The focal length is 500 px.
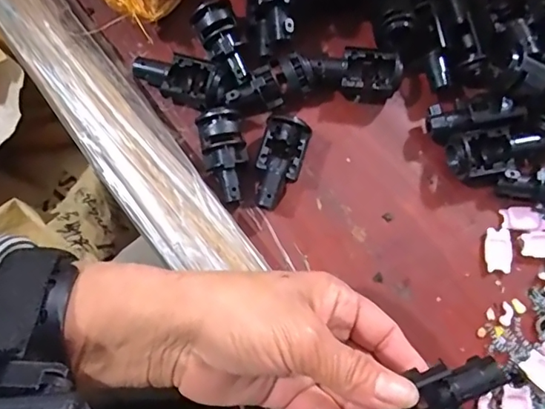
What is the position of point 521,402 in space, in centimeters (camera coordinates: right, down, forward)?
(12.9, 10.3, 25.7)

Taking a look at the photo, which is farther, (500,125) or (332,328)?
(500,125)

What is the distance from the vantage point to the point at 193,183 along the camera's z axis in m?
0.278

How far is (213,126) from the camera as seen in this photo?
27.7 cm

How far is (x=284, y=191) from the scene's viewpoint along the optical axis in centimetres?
29.1

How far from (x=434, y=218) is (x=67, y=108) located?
22.2cm

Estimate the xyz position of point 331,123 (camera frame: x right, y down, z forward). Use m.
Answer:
(0.036, -0.050, 0.303)

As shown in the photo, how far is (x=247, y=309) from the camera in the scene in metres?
0.198

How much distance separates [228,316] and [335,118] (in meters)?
0.155

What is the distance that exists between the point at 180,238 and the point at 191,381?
0.087 metres

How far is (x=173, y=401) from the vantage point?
37.9cm

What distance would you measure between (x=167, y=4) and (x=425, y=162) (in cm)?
18.5

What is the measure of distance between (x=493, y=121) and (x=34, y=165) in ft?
2.521

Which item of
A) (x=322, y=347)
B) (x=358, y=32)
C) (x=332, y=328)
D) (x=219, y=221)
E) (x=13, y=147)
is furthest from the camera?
(x=13, y=147)

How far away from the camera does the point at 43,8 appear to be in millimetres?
305

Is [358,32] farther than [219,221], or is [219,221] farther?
[358,32]

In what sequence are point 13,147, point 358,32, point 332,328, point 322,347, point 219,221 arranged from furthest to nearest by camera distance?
1. point 13,147
2. point 358,32
3. point 219,221
4. point 332,328
5. point 322,347

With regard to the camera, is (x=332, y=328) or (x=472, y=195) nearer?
(x=332, y=328)

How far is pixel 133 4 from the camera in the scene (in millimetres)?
278

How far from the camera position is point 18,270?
0.653 ft

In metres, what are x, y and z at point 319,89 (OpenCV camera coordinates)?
(0.028, -0.069, 0.296)

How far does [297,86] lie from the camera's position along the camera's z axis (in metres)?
0.291

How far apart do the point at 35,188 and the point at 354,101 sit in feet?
2.285
